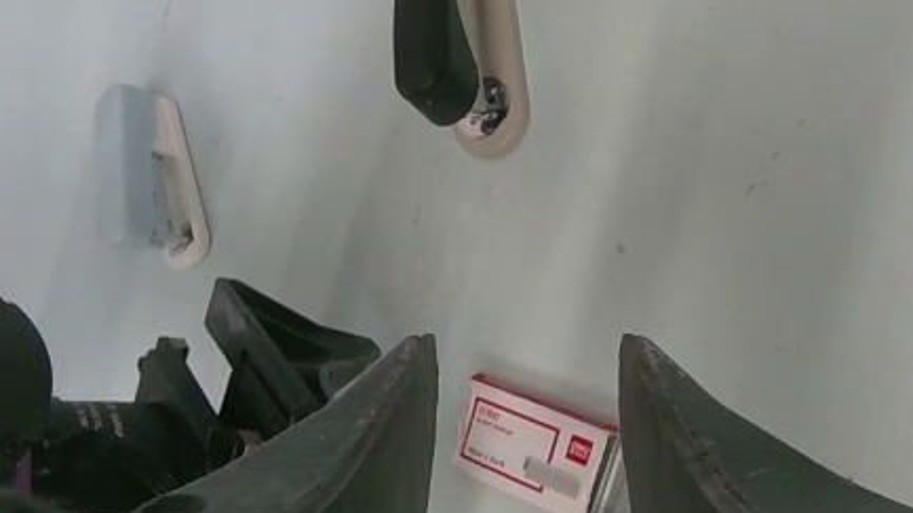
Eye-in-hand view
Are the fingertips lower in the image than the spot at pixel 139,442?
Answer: No.
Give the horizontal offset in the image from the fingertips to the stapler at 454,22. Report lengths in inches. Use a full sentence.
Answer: With respect to the gripper tips, the lateral displacement of the stapler at 454,22 is 1.2 inches to the left.
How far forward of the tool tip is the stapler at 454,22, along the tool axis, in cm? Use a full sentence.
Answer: The forward distance from the fingertips along the approach axis to the stapler at 454,22 is 19.4 centimeters.
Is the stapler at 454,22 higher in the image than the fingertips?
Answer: Yes.
